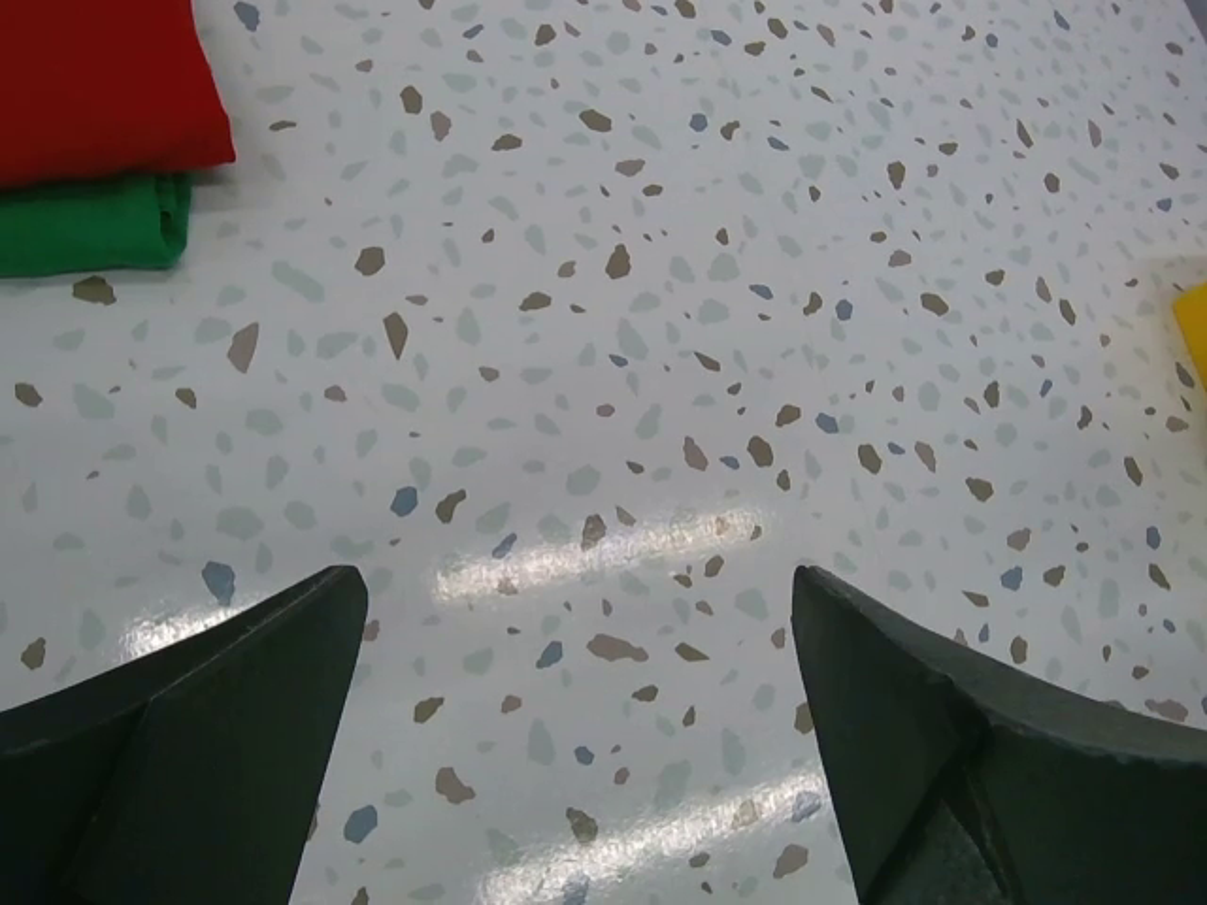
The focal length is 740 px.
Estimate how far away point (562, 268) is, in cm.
42.3
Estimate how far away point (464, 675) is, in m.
0.344
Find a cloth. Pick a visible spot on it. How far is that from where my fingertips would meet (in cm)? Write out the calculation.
Where the fingertips would meet: at (574, 580), depth ≈ 14.8 cm
Cloth: at (123, 221), depth ≈ 34.0 cm
Forward = object depth - fingertip depth = 34.0 - 14.8 = 19.2 cm
Right of the fingertips ≈ -22.2 cm
Down from the fingertips ≈ -13.5 cm
Distance = sqrt(forward^2 + right^2 + down^2) = sqrt(19.2^2 + (-22.2)^2 + (-13.5)^2) = 32.3 cm
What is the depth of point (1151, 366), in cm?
52.2
